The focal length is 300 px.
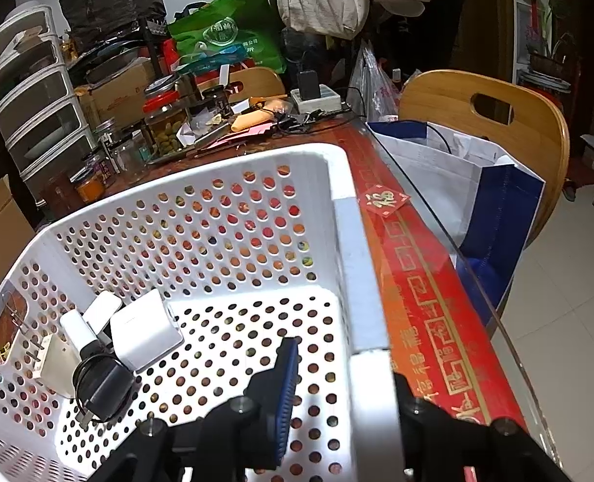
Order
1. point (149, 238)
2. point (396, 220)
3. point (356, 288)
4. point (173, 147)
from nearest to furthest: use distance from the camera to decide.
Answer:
point (356, 288), point (149, 238), point (396, 220), point (173, 147)

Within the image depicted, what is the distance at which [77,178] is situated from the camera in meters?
0.575

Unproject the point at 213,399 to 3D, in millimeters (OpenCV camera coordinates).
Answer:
(-64, 114, 191)

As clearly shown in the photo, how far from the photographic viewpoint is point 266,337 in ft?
0.744

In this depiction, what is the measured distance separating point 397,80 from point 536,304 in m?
1.024

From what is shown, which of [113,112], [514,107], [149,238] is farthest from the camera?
[113,112]

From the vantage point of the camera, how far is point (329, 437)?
0.163m

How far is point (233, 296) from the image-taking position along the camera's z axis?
0.871 feet

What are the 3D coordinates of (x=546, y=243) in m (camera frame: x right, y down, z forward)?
(1.265, -0.020, 1.137)

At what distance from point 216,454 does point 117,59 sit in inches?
49.79

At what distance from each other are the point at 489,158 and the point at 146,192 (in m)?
0.552

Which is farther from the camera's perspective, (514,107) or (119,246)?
(514,107)

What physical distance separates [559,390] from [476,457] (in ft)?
3.729

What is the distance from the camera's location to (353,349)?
0.252 ft

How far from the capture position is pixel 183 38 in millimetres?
963

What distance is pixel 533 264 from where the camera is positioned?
106.9cm

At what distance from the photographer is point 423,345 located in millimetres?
207

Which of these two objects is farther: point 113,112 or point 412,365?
point 113,112

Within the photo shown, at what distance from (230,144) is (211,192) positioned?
42.0 centimetres

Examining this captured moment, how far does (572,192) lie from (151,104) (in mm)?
2339

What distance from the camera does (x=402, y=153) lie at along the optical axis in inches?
19.25

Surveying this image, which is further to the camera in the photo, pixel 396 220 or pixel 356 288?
pixel 396 220

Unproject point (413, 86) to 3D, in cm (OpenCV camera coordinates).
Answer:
(26.5, -37.5, 60.7)
